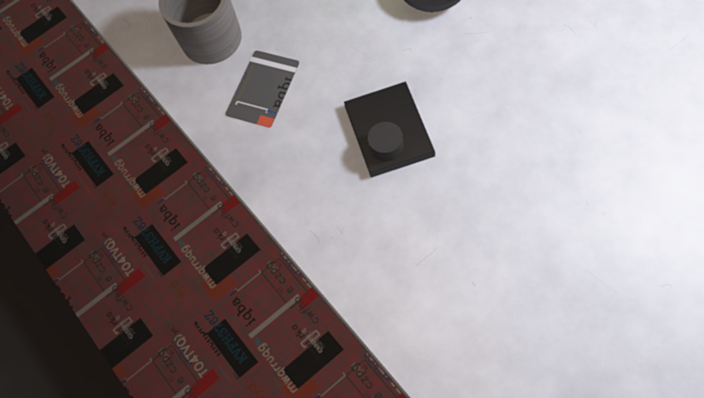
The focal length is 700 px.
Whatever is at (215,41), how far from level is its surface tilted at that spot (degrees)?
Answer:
89 deg
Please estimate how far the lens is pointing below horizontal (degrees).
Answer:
66 deg
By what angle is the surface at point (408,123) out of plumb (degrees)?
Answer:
90 deg
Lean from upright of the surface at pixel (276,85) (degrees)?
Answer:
90 deg
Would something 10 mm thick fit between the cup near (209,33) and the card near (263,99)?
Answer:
Yes
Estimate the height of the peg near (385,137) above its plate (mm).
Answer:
19 mm
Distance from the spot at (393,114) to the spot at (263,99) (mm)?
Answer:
143 mm
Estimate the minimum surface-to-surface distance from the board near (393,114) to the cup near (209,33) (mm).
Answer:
144 mm
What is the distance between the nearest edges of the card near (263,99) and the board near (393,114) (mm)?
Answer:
66 mm
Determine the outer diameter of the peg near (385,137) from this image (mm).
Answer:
34 mm
